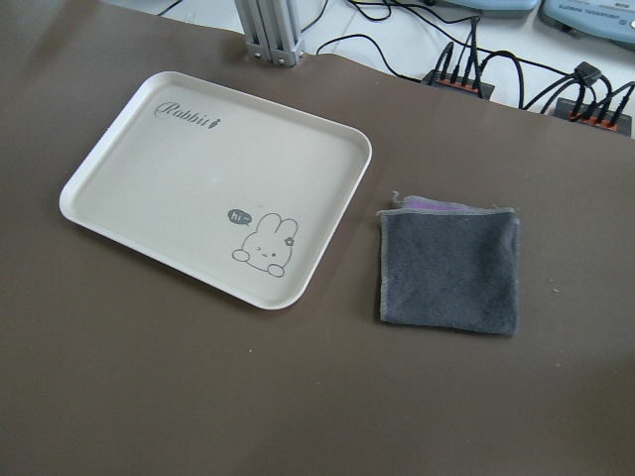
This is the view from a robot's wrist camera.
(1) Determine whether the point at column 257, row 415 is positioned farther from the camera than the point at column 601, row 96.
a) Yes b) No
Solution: b
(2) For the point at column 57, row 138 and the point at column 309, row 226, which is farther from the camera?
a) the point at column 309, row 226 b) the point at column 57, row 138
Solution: b
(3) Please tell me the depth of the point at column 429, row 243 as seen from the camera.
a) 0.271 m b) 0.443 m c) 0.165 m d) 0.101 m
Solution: b
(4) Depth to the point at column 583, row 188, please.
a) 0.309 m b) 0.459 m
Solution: b
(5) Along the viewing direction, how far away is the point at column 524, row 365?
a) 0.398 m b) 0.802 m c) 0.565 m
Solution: a
